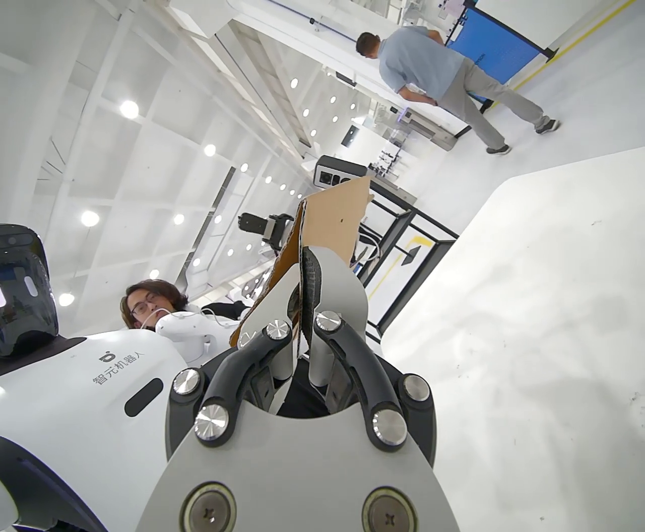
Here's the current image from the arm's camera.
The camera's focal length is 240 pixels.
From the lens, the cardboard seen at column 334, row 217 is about 0.5 ft away.
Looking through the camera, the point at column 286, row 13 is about 9.2 ft away.
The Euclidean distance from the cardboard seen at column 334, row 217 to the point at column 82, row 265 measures 13.5 ft.
